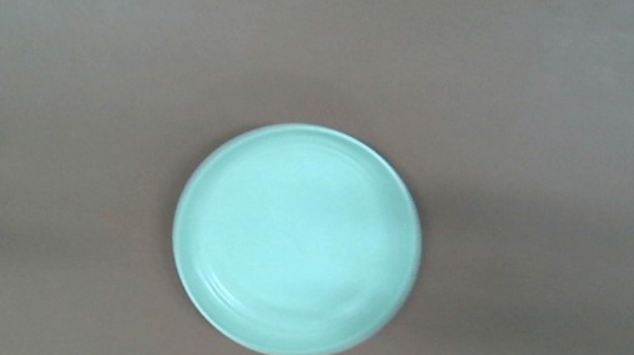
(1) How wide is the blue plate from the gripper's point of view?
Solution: 20.1 centimeters
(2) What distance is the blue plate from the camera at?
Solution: 46.6 centimeters
